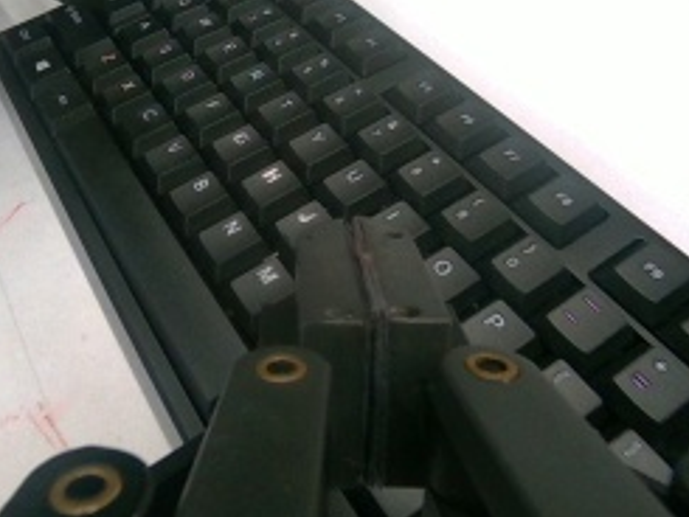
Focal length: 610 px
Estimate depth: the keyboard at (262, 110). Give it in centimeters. 18.9 centimeters
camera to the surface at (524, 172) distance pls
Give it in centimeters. 17.2 centimeters
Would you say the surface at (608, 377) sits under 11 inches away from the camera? yes
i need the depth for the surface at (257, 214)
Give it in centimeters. 17.1 centimeters
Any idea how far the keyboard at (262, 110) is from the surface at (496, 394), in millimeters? 142 millimeters
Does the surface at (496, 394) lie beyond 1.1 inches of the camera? yes
